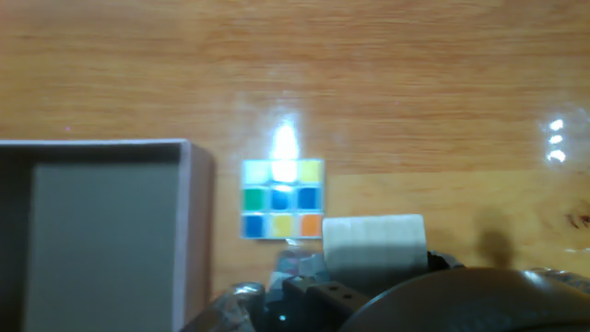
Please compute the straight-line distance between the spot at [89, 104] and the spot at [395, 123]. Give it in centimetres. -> 25.4
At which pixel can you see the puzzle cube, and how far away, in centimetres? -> [282, 199], 28.4 centimetres
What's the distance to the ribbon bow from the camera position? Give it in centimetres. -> Not found
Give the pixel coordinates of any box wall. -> [199, 230]
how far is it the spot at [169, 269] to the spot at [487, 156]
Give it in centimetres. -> 27.3
